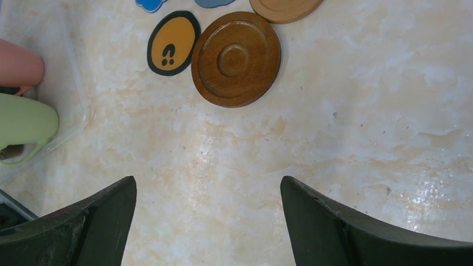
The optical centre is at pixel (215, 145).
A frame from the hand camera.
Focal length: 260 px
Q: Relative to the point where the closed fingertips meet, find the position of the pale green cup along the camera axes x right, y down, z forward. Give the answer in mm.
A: (-301, -57, 241)
